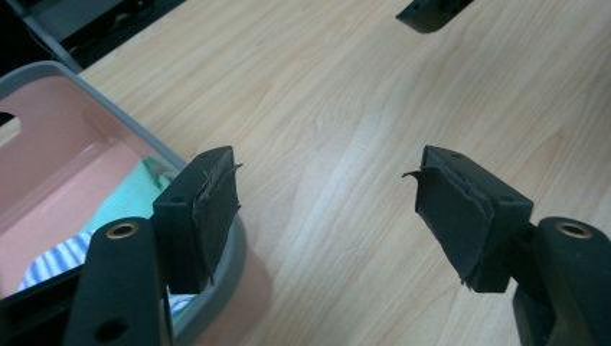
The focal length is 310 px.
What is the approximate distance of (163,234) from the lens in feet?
0.25

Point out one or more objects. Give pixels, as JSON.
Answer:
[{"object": "cloth", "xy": [118, 212]}]

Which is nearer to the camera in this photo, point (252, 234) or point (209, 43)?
point (252, 234)

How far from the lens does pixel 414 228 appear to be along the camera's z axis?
212mm

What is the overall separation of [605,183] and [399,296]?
0.512 ft

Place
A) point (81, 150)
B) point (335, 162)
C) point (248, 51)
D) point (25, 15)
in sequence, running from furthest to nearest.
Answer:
point (25, 15)
point (248, 51)
point (81, 150)
point (335, 162)

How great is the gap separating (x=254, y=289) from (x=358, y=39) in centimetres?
26.8

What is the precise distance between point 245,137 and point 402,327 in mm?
196

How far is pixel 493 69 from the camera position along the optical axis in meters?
0.28

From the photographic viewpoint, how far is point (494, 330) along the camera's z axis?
17.4 cm

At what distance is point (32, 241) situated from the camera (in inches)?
10.33

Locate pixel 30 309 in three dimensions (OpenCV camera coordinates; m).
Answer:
(-0.056, 0.028, 0.063)

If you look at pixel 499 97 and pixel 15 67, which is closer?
pixel 499 97

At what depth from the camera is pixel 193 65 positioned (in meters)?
0.36

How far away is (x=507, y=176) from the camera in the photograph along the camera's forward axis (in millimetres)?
219

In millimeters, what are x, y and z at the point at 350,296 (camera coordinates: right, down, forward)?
(29, 78, 197)

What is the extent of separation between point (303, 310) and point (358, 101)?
18.2cm

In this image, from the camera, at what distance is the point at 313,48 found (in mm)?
339
